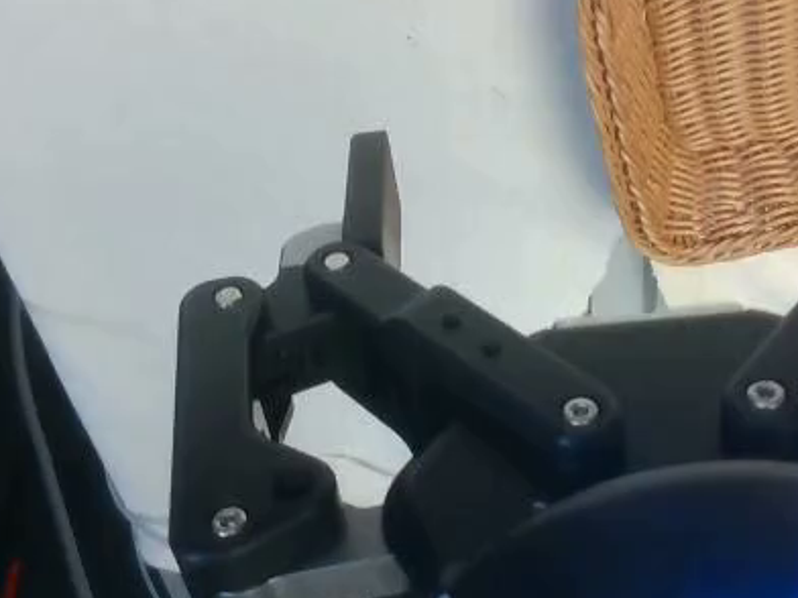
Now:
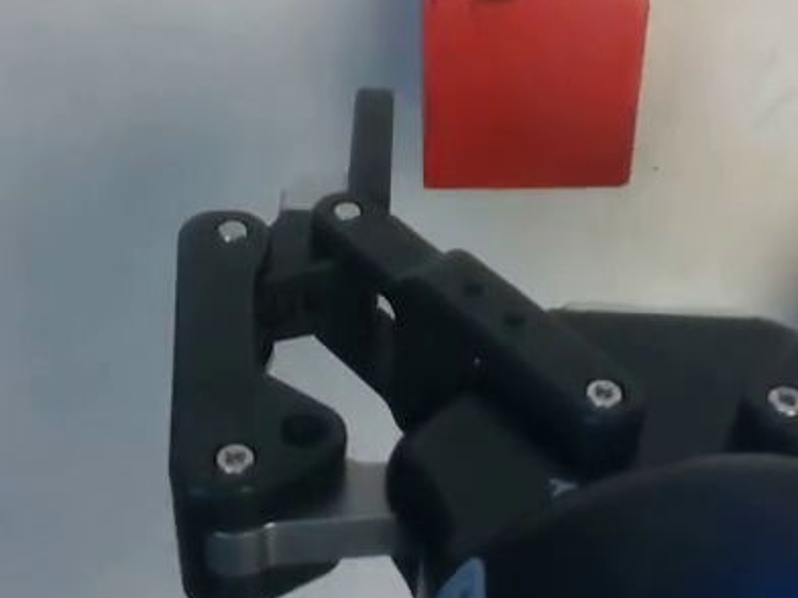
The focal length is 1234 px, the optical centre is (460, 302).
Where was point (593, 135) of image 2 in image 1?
out of view
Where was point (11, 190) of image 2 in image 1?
out of view
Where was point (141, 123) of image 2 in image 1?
out of view
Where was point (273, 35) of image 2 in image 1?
out of view
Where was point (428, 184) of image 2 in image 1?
out of view
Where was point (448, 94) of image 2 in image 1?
out of view
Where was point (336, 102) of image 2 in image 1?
out of view
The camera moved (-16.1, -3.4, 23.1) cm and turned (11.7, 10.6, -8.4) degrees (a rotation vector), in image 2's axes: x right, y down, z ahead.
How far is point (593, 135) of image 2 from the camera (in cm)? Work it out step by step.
Match in image 1: out of view, so can't triangulate
Estimated depth ≈ 29.1 cm
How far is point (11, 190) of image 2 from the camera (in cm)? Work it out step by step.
Match in image 1: out of view, so can't triangulate
Estimated depth ≈ 34.7 cm
